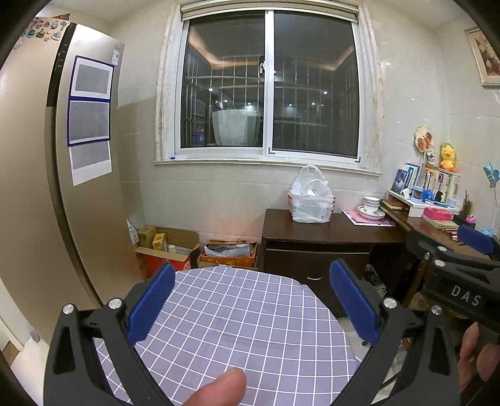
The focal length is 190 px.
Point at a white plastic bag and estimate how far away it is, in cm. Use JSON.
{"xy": [311, 200], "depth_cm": 100.9}
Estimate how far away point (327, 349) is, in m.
0.296
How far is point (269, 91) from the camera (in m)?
1.106
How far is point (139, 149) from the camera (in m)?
1.259
